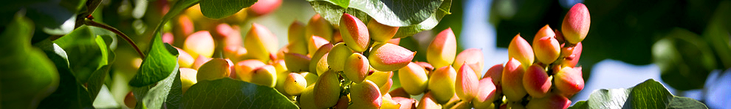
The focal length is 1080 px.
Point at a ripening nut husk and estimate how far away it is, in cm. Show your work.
Position in the image: (390, 57)
Edge pixels: (368, 56), (416, 53)
Size in the image = √((416 − 368)² + (56 − 53)²) = 48 px
Physical size ≈ 2.1 cm
Distance = focal length × physical size / size in the image = 1080 × 2.1 / 48 = 47.2 cm
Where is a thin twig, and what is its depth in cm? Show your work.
Position in the image: (117, 32)
Edge pixels: (86, 19), (144, 53)
Size in the image = √((144 − 86)² + (53 − 19)²) = 67 px
Physical size ≈ 3.0 cm
Distance = focal length × physical size / size in the image = 1080 × 3.0 / 67 = 48.4 cm
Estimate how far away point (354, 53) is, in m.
0.482
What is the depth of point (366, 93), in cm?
48.4
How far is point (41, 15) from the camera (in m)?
0.400
